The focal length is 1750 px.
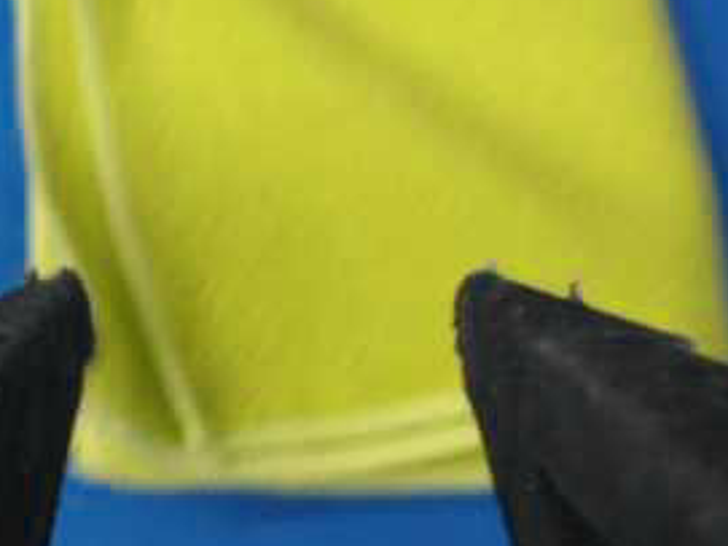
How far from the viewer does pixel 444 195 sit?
379mm

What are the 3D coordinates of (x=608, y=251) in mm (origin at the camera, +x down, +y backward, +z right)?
(-5, -374, 51)

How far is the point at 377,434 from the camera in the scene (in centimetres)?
36.1

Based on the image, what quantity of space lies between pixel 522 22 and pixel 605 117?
0.030m

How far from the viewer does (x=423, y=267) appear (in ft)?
1.219

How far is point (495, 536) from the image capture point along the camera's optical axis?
1.204 feet

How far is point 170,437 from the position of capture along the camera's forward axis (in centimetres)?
36.2

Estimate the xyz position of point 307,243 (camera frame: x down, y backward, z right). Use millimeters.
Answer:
(-6, -376, -12)

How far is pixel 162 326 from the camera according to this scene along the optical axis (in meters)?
0.369

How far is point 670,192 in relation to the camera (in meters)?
0.384

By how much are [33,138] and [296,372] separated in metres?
0.081

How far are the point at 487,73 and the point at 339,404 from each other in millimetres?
85

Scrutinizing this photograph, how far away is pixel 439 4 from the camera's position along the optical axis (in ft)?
1.324

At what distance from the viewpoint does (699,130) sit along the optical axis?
15.92 inches

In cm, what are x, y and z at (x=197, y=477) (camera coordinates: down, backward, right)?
(4.2, -36.1, -3.4)
